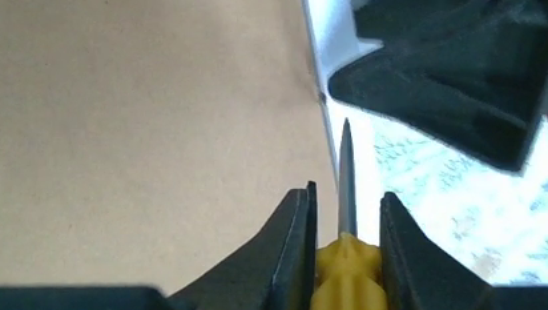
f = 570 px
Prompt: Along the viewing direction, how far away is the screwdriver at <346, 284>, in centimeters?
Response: 10.5 cm

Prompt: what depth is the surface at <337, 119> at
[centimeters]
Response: 24.3 cm

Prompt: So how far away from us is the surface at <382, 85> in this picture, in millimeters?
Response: 207 mm

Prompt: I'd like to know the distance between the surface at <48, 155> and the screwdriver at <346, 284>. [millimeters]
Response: 148 mm

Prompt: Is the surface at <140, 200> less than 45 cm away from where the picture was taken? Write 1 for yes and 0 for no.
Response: 1

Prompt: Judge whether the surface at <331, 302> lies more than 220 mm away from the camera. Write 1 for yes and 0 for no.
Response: 0

